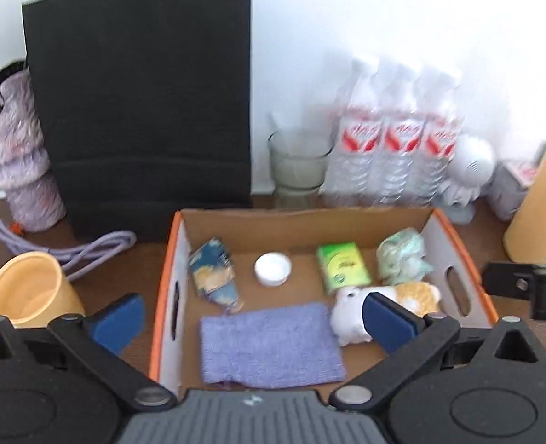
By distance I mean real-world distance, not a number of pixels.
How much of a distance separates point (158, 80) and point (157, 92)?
0.013m

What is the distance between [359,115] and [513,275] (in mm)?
311

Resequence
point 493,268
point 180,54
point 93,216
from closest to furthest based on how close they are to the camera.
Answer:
1. point 493,268
2. point 180,54
3. point 93,216

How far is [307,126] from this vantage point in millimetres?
478

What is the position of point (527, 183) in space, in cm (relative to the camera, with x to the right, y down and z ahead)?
(44.0, -6.2, 47.0)

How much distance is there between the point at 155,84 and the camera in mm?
314

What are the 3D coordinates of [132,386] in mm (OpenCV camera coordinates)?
(-28, 34, 60)

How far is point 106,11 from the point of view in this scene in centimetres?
26.2

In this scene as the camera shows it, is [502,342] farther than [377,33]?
No

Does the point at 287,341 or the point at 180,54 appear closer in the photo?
the point at 180,54

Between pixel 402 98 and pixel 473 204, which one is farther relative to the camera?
pixel 473 204

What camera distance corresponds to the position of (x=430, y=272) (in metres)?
0.397

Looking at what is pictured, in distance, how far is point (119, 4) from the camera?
260 millimetres

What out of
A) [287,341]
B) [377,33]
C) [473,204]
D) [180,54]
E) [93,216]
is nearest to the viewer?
[180,54]

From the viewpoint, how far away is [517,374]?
2.25 inches

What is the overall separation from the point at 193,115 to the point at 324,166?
0.637 ft

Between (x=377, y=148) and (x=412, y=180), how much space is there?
85mm

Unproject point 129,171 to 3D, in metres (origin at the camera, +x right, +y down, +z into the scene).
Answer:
(-0.170, -0.059, 0.380)

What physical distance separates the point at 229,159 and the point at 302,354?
22.1cm

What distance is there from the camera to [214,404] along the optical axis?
0.057m

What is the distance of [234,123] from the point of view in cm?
34.3

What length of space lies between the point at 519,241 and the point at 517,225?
2.6 cm

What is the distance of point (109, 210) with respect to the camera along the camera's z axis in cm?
41.3
